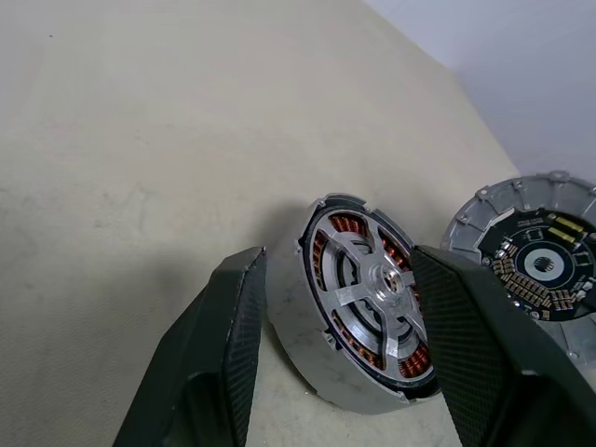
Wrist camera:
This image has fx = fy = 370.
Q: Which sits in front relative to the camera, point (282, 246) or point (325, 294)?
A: Point (325, 294)
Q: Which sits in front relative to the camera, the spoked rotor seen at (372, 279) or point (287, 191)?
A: The spoked rotor seen at (372, 279)
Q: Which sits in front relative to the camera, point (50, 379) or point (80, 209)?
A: Point (50, 379)
